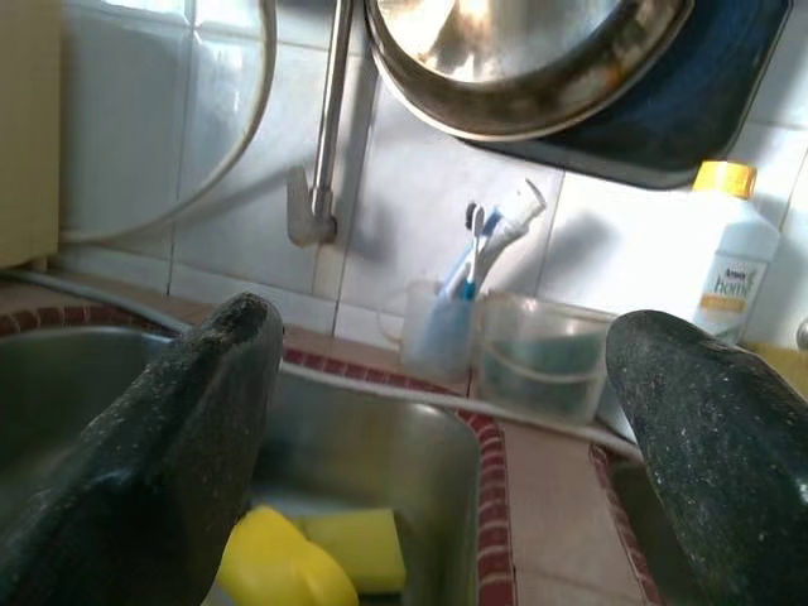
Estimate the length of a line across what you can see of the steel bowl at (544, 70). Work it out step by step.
True size ≈ 21.3 cm
Edge pixels: (380, 70), (644, 70)
Size in pixels = 644 − 380 = 264 px
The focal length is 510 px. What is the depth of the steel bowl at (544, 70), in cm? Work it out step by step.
Depth = focal length × true size ÷ size in pixels = 510 × 21.3 ÷ 264 = 41.1 cm
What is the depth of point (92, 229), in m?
0.543
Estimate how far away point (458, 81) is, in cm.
39.4
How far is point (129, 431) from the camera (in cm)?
5.9
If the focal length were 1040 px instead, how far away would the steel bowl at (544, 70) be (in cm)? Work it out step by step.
Depth = focal length × true size ÷ size in pixels = 1040 × 21.3 ÷ 264 = 83.9 cm
